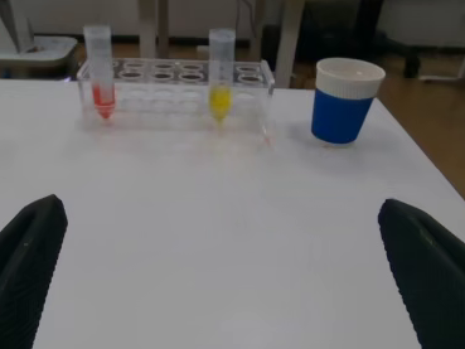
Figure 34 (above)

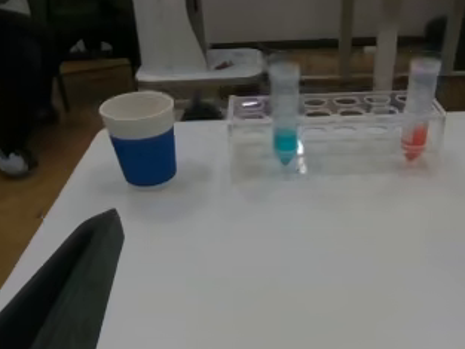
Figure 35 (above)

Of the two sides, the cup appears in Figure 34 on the right.
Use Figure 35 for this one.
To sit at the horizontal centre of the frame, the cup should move right.
